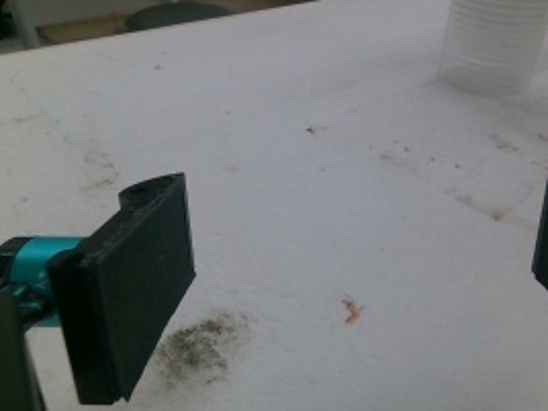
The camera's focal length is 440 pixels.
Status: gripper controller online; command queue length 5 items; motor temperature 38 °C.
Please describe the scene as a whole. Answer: A pale, soiled surface fills most of the view, with dark specks and a blackish smudge near the bottom. A black gripper jaw with a teal part behind it is visible on the left, and part of another dark jaw appears at the right edge. A ridged, whitish translucent object stands at the upper right, and a small reddish scrap lies on the surface.
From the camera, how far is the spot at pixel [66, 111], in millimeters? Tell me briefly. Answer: I'd estimate 308 mm.
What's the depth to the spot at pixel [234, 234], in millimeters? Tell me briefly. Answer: Approximately 200 mm.
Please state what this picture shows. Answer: The picture shows a stained white surface seen between the dark jaws of a gripper, with a small reddish scrap lying on it and a ridged, whitish translucent object standing at the upper right.
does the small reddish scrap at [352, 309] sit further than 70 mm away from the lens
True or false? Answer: true
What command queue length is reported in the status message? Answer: The reported command queue length is 5 items.
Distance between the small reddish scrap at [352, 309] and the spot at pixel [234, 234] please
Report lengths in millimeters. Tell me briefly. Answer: Somewhere around 65 mm.
